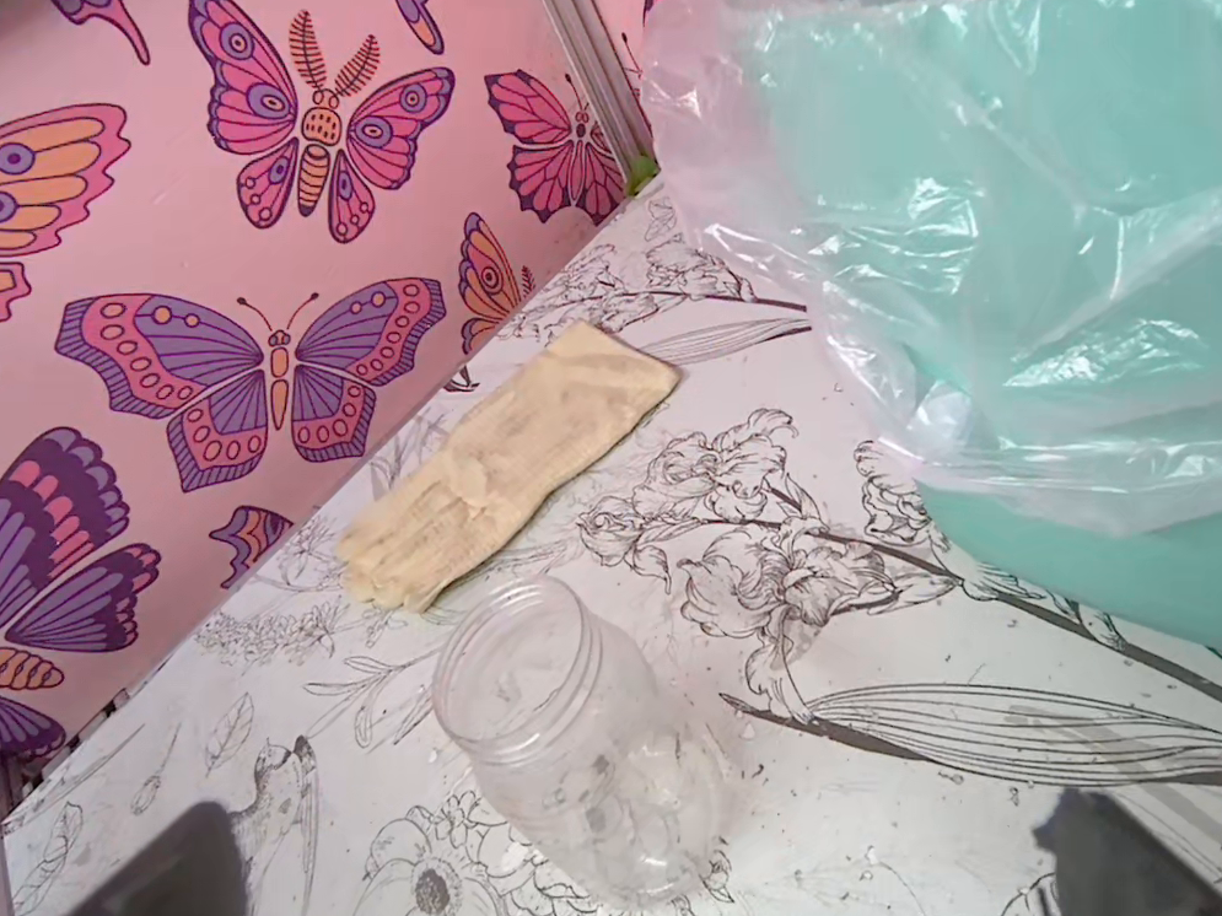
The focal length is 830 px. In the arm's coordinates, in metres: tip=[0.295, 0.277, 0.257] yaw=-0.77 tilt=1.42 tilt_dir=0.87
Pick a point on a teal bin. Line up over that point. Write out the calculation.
Teal bin: pixel (1167, 87)
Where the gripper would land: below the picture
Gap right in the picture ~ 0.114 m
Gap up in the picture ~ 0.123 m
Picture right, in the arm's axes = (cos(yaw), sin(yaw)) = (cos(-0.77), sin(-0.77)) = (0.718, -0.696)
Picture up, in the arm's axes = (-sin(yaw), cos(yaw)) = (0.696, 0.718)
Move = gap right * picture right + gap up * picture up = 0.114 * (0.718, -0.696) + 0.123 * (0.696, 0.718) = (0.167, 0.009) m
Goal = tip + move = (0.295, 0.277) + (0.167, 0.009) = (0.462, 0.286) m
Length of the move = sqrt(0.167**2 + 0.009**2) = 0.167 m
Lined up to begin with (within 0.02 m)? 0.167 >= 0.02, so no
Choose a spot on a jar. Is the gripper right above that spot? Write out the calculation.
Jar: pixel (593, 752)
Where the gripper would land: below the picture
Gap right in the picture ~ -0.085 m
Gap up in the picture ~ 0.112 m
Picture right, in the arm's axes = (cos(yaw), sin(yaw)) = (cos(-0.77), sin(-0.77)) = (0.718, -0.696)
Picture up, in the arm's axes = (-sin(yaw), cos(yaw)) = (0.696, 0.718)
Move = gap right * picture right + gap up * picture up = -0.085 * (0.718, -0.696) + 0.112 * (0.696, 0.718) = (0.017, 0.140) m
Goal = tip + move = (0.295, 0.277) + (0.017, 0.140) = (0.312, 0.417) m
Length of the move = sqrt(0.017**2 + 0.140**2) = 0.141 m
Lined up (within 0.02 m)? 0.141 >= 0.02, so no
